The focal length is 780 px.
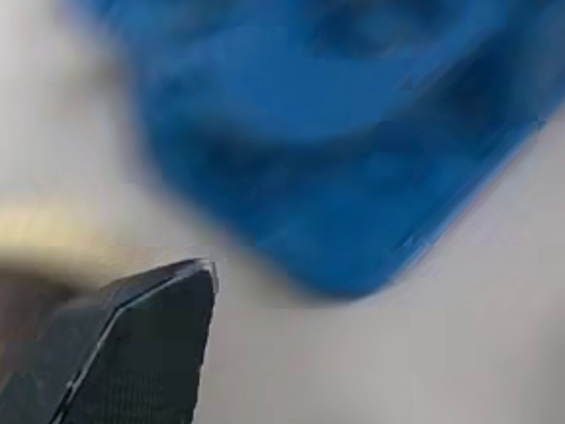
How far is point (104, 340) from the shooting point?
7.4 centimetres

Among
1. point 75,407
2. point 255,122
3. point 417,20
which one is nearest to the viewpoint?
point 75,407

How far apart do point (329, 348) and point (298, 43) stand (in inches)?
2.21

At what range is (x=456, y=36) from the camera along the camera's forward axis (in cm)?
13.0

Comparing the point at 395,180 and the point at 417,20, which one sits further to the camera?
the point at 395,180

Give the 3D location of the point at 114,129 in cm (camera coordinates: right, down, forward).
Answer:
(-3.9, -2.0, 19.5)

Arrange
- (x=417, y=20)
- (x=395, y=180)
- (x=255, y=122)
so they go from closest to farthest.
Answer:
(x=255, y=122) < (x=417, y=20) < (x=395, y=180)

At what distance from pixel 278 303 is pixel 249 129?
0.04 metres

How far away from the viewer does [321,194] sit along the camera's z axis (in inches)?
6.51

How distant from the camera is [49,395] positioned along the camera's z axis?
6.8 cm

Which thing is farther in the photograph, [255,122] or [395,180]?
[395,180]

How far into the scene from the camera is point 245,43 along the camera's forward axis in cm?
13.6

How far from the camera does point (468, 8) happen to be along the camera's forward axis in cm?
13.4

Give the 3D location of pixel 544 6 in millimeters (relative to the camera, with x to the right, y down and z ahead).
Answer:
(50, -40, 144)

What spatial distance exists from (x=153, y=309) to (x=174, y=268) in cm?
1.3

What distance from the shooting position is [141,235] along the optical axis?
0.17 metres

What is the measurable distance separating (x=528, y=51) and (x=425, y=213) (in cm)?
3.9

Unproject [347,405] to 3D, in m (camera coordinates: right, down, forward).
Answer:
(0.012, 0.034, 0.137)

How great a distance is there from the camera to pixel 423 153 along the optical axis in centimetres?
16.8

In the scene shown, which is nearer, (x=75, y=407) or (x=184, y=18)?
(x=75, y=407)

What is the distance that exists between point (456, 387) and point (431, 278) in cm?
2.5

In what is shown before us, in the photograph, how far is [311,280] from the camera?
0.15m
